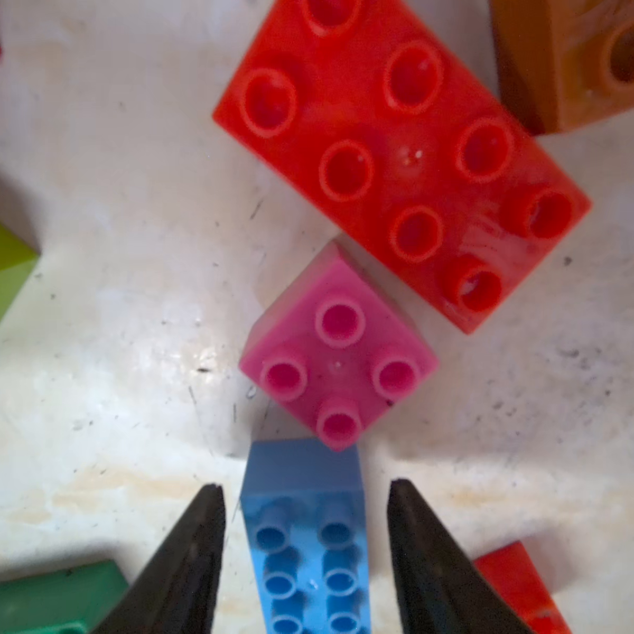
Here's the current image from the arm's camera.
Suppose a detector swapped the horizontal pixel positions of the blurred brown brick @ (625, 60) and the dark green brick @ (33, 604), with x growing rightward. Would the x-value it gives the blurred brown brick @ (625, 60) be too large or too small?

Too small

Rotate the picture 90 degrees clockwise. Does the blurred brown brick @ (625, 60) end up above or below the light blue brick @ (305, 544)?

Below

With zero at the image's left edge, would a horizontal ruler reading at the dark green brick @ (33, 604) exceed one at the light blue brick @ (305, 544)?

No

Rejecting the object shown lower in the frame, which of the dark green brick @ (33, 604) or the blurred brown brick @ (625, 60) would be chosen?

The blurred brown brick

